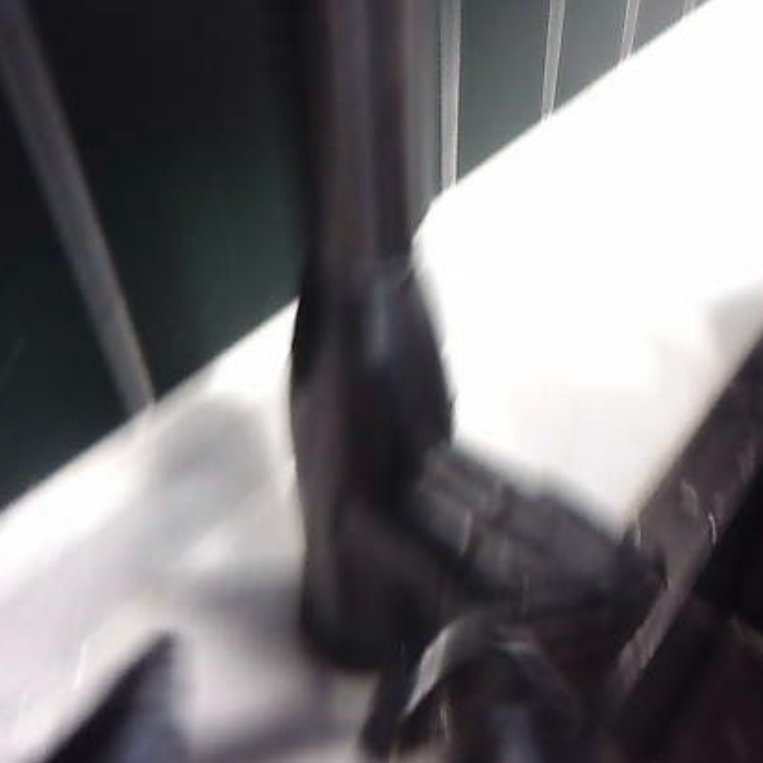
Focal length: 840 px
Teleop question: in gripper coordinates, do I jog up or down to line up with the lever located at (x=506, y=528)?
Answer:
down
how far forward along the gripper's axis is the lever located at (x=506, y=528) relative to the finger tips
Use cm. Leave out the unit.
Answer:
6.6
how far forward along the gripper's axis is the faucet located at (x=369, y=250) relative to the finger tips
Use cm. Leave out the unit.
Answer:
7.6
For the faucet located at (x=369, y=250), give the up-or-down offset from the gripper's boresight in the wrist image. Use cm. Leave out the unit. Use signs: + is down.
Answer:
-1.7
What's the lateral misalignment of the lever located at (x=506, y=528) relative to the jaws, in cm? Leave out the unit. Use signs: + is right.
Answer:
+2.6
